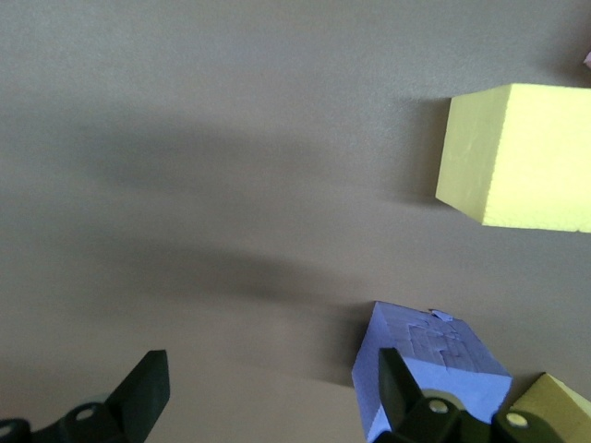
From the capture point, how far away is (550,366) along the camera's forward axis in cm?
24.4

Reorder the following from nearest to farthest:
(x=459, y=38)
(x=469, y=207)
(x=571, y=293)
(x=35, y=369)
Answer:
1. (x=469, y=207)
2. (x=459, y=38)
3. (x=571, y=293)
4. (x=35, y=369)

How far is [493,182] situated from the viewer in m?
0.153

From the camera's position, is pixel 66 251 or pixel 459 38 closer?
pixel 459 38

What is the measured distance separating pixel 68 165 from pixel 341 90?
0.173 m

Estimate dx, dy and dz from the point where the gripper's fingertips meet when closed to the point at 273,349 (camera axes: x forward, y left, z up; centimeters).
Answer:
(8.4, 0.6, -2.8)

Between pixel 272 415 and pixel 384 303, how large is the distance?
0.392ft

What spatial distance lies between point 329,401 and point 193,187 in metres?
0.177

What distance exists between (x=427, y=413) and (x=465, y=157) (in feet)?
0.418

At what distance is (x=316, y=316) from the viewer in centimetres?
24.0

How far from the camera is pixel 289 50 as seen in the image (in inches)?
7.88

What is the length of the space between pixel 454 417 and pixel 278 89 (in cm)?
17.8

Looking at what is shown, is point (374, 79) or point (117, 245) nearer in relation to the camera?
point (374, 79)

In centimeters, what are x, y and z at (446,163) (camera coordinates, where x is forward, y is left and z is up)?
(20.4, -8.5, 3.4)

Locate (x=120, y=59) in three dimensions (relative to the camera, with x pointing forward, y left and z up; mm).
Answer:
(205, 102, 94)

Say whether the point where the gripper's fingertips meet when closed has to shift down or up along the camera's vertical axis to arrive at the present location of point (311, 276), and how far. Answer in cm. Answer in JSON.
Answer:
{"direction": "up", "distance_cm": 2.5}

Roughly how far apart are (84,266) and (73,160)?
0.070 m

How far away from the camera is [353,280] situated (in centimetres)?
23.3

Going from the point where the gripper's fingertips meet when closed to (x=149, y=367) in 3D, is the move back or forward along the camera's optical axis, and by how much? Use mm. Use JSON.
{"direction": "back", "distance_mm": 33}

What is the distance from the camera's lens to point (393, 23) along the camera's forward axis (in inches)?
7.66

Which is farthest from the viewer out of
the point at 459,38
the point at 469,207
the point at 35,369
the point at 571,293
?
the point at 35,369

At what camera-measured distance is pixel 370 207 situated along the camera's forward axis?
0.221m

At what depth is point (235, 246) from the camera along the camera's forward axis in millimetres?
230

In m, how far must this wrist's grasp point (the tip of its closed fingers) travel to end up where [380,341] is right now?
0.078

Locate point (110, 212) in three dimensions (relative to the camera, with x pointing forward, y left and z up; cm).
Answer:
(22.7, 12.0, 0.7)

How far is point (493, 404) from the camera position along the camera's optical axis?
0.613ft

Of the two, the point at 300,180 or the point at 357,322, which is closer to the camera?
the point at 300,180
